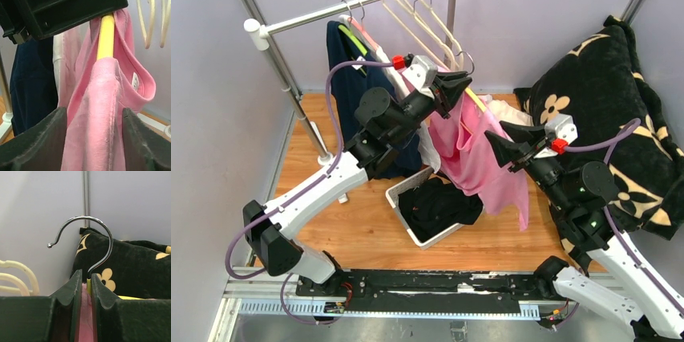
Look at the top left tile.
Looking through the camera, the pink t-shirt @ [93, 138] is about 12.7 cm away.
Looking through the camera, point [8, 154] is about 7.8 cm away.
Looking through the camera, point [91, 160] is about 12.4 cm away.
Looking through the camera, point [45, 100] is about 36.1 cm away.
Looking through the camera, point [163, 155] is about 7.4 cm away.
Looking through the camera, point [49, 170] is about 10.8 cm away.
